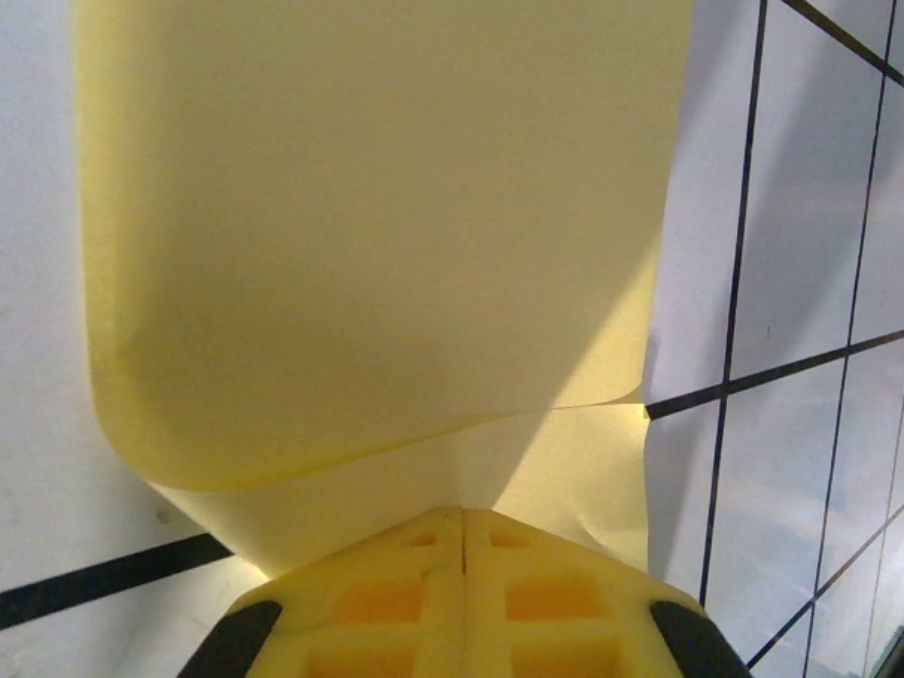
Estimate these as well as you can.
Prompt: The yellow paper sheet at (x=376, y=182) sideways from the fingers: how far? No need to be exact. Say it as you would aloud.
Response: Left: one centimetre.

Prompt: So how far away from us is the yellow paper sheet at (x=376, y=182) in this picture? No need to be exact. Say it as you would aloud.
Response: Eight centimetres.

Prompt: I'd like to know the vertical offset, gripper frame, from my fingers' line to the yellow paper sheet at (x=376, y=182). No need to be exact. Say it as you would aloud.
Response: Up: five centimetres.

